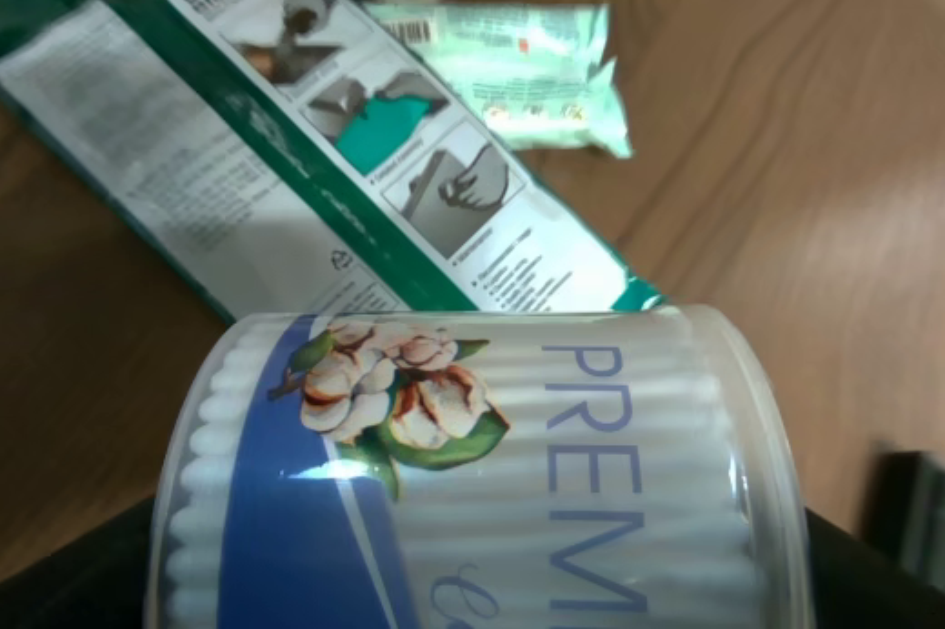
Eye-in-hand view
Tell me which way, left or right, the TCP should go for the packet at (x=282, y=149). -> Left
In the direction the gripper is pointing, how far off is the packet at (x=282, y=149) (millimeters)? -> 169 millimeters
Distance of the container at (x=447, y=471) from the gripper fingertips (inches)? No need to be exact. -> 1 inch
